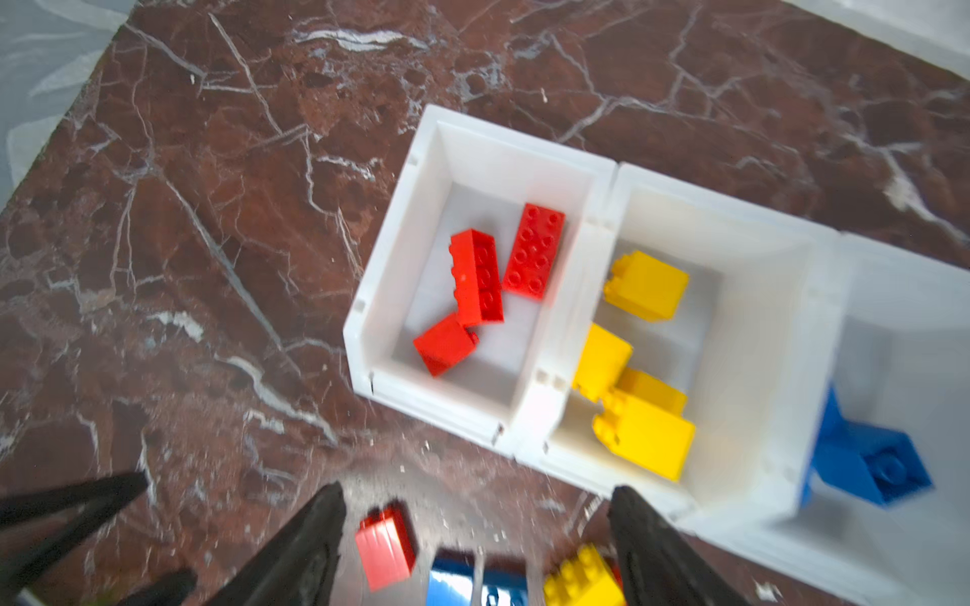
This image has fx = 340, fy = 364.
Prompt: Which side should I shove the small yellow lego @ x=644, y=289 from, left or right, so it slides out of the frame across the more distant side edge?
Response: Right

Prompt: I want to add a text label beside the yellow brick @ x=608, y=352 on its side away from the gripper. Should it go to the left or right of the yellow brick @ x=608, y=352?
Response: Right

Prompt: If a gradient fades the image to black at its top edge, which of the red lego @ x=540, y=228 or the yellow brick @ x=608, y=352 would be dimmed more?
Response: The red lego

